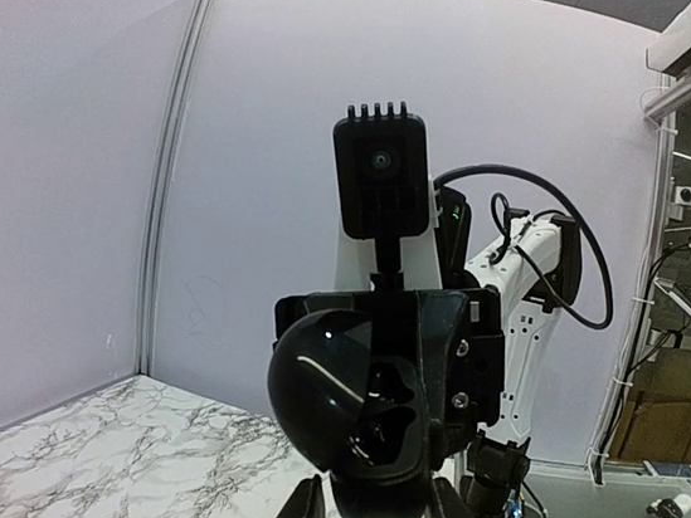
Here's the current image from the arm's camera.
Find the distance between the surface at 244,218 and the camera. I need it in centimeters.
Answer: 85.9 cm
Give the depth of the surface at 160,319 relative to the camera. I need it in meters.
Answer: 0.923 m
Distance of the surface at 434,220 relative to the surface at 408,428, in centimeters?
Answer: 11.9 cm
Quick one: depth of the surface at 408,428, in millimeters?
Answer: 84 mm
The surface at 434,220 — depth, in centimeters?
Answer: 18.7 cm
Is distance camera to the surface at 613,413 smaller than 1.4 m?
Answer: yep
